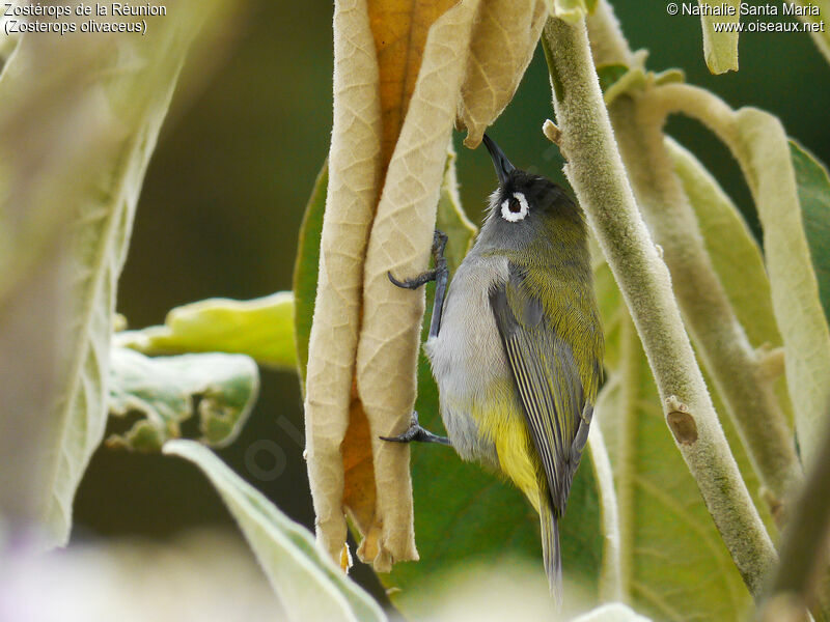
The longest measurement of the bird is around 9.4 cm.
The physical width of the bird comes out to 3.6 cm.
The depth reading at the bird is 30.7 cm.
